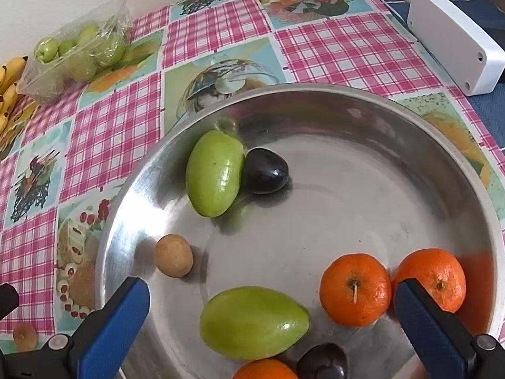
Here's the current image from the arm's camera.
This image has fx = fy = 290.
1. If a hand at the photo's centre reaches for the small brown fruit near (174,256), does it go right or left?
Left.
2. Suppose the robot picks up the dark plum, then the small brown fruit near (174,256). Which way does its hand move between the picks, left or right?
Left.
